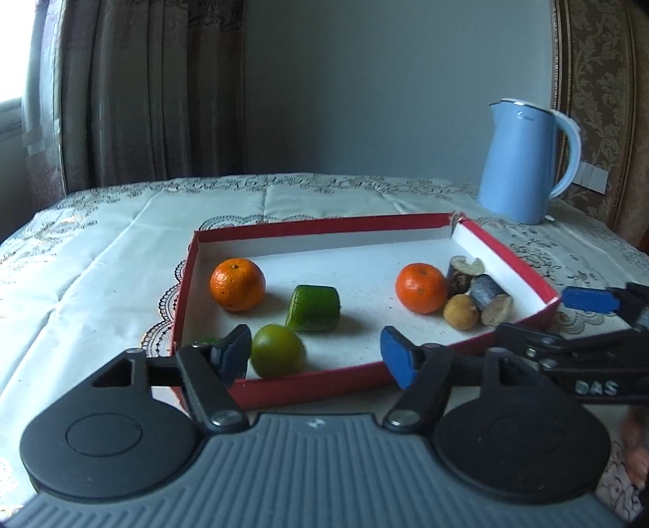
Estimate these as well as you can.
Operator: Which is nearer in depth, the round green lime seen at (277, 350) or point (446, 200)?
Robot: the round green lime seen at (277, 350)
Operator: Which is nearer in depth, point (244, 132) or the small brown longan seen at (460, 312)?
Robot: the small brown longan seen at (460, 312)
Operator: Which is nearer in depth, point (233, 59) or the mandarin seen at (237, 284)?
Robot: the mandarin seen at (237, 284)
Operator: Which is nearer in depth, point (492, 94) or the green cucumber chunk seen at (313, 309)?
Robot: the green cucumber chunk seen at (313, 309)
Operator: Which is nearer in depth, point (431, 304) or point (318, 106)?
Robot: point (431, 304)
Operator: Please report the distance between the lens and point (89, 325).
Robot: 197 millimetres
